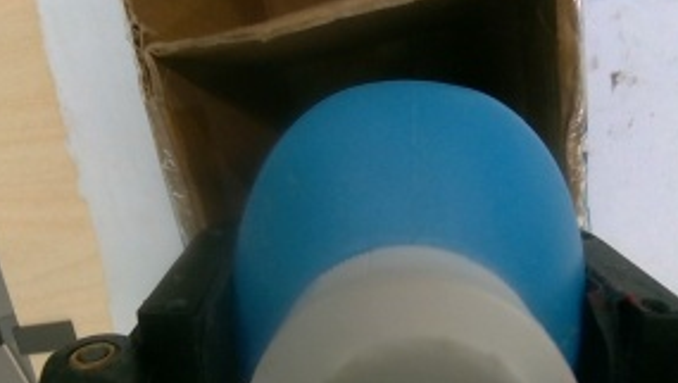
Query: Tell me by how much the spot at (x=524, y=91) is farther from the camera than the blue bottle seen at (x=407, y=234). Answer in centimetres.
Result: 7.5
Query: Tell me by how much the spot at (x=588, y=146) is farther from the camera than the spot at (x=422, y=217). Answer in centimetres.
Result: 20.5
Query: Tell me by how much the spot at (x=103, y=155) is farther from the camera than the spot at (x=201, y=212). Answer in centimetres.
Result: 17.4
Query: From this vantage point, how far off is the spot at (x=438, y=348), in centimetres?
Result: 5.3
Query: Is the spot at (x=519, y=270) at less than 16 centimeters from the camera?
Result: Yes.
Query: Let me check the distance from the spot at (x=422, y=217) to the blue bottle seen at (x=407, y=234). Answer in centimetres.
Result: 0.3
Query: What distance is there between the spot at (x=103, y=155) and the spot at (x=524, y=91), in centimetres?
Result: 25.3
